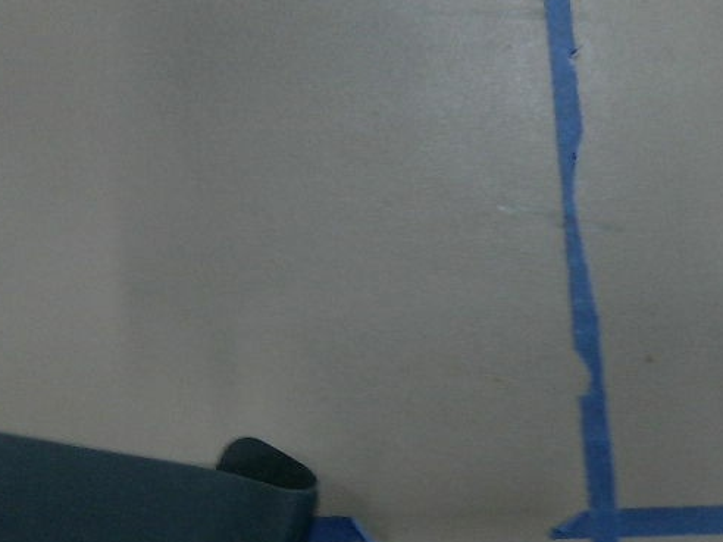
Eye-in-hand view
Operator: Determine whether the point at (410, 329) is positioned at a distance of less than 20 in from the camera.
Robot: Yes
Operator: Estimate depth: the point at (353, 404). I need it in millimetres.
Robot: Somewhere near 261 mm.
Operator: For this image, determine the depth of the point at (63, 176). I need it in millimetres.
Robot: I'd say 289 mm.
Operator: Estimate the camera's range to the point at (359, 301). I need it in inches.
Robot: I'd estimate 10.5 in.
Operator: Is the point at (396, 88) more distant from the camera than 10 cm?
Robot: Yes
